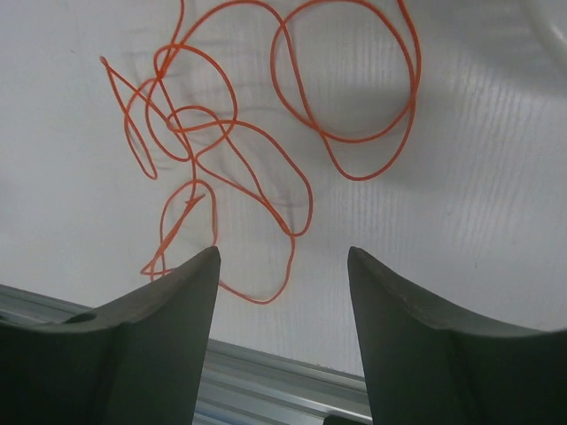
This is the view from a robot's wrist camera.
Input: Which is farther from the spot the photo was taken from, point 563,73 or point 446,235?
Output: point 446,235
Input: Of point 268,32 and point 69,42, which lies nearer to the camera?
Output: point 268,32
Input: Find the distance between point 377,396 and point 268,32. [inches] A rough figure will do. Number only.
Output: 7
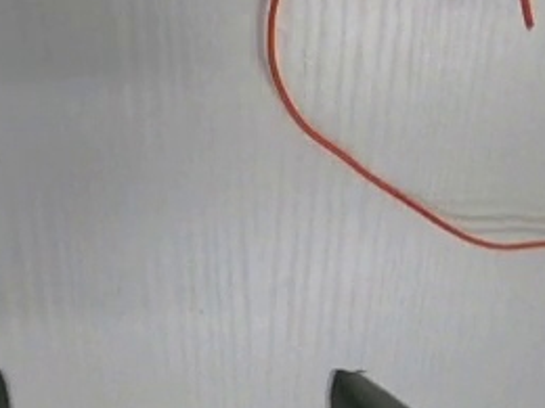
Input: Of point 342,321 and point 166,26, which lies nearer to the camera?
Output: point 166,26
Input: Find the distance between point 325,120 and point 147,128. [inches] A rough figure will do. Number only.
Output: 2
